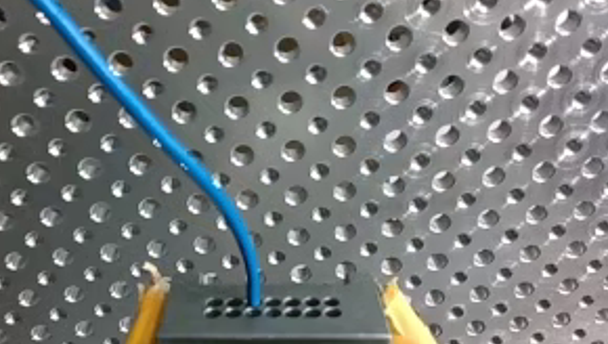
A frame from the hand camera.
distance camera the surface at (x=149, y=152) About 24 cm
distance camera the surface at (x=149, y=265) About 27 cm
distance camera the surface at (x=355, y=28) About 23 cm
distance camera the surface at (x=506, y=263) About 29 cm
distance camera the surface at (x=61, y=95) About 23 cm
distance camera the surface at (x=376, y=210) About 27 cm
